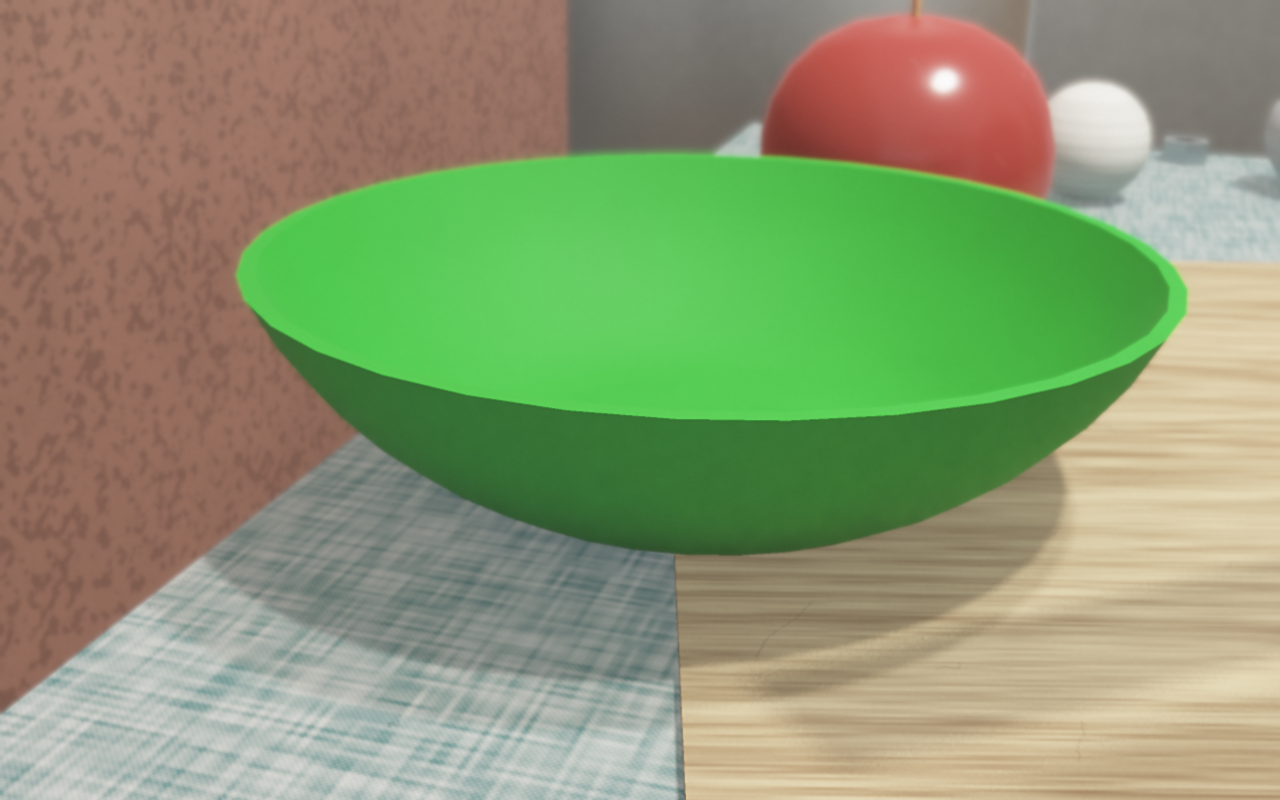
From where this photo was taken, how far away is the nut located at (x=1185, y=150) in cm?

~55cm

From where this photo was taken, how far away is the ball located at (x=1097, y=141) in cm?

~48cm

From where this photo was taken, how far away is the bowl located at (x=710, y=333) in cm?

~33cm

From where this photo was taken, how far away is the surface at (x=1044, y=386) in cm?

~20cm

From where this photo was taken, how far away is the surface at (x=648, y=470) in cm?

~20cm

